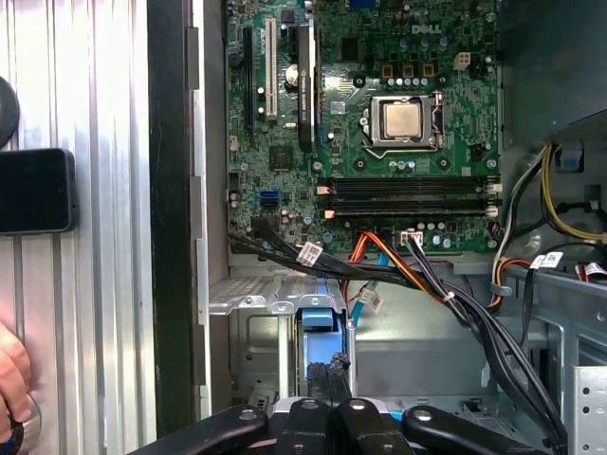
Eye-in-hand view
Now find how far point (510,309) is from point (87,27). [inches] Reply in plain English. Point (87,27) and point (510,309) are 18.4 inches apart.
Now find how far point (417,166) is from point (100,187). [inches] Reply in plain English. Point (100,187) and point (417,166) are 11.8 inches apart.
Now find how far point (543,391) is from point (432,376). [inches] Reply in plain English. Point (432,376) and point (543,391) are 5.1 inches apart.
